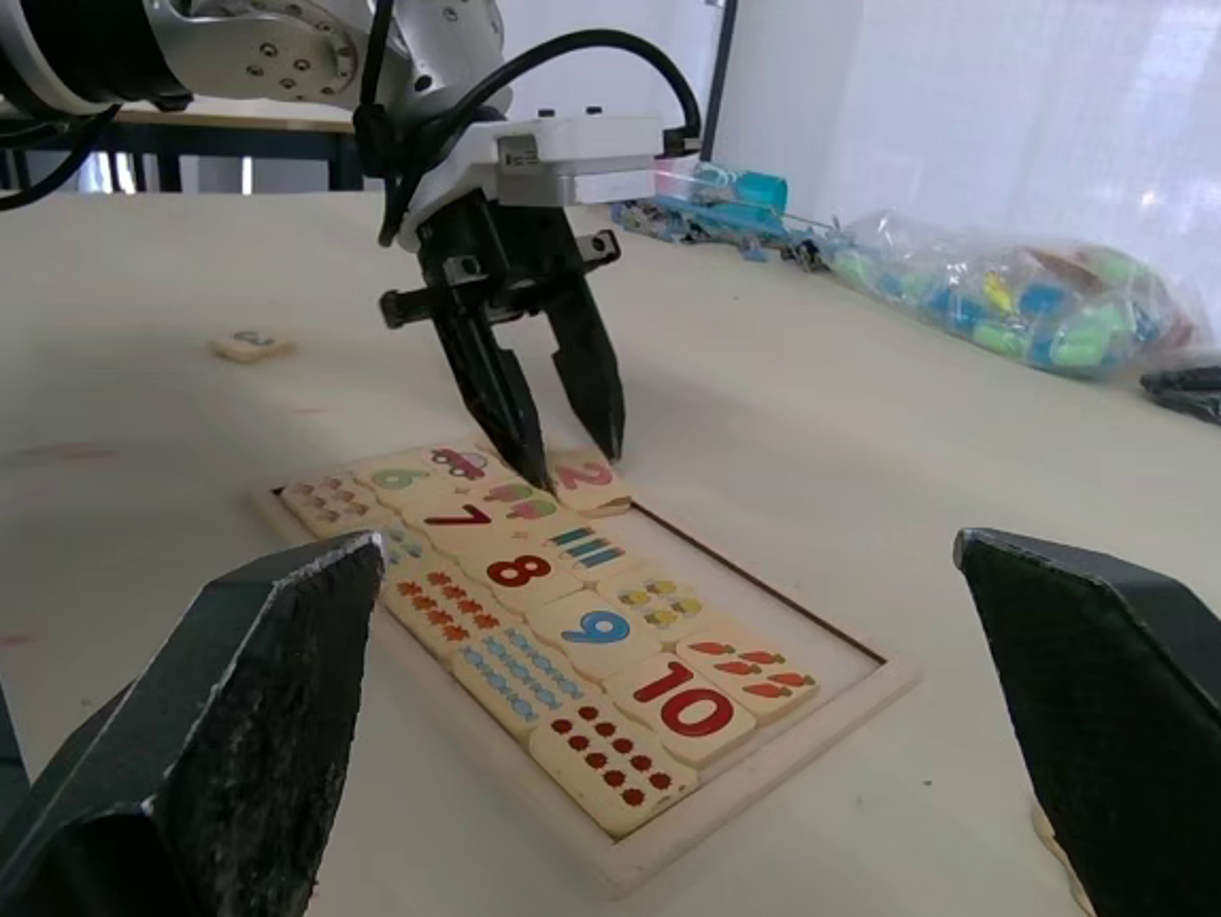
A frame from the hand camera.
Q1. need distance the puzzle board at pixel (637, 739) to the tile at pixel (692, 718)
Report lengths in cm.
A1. 1.8

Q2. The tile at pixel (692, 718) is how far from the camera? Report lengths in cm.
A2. 22.6

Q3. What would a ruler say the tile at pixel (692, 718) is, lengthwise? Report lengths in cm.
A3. 3.6

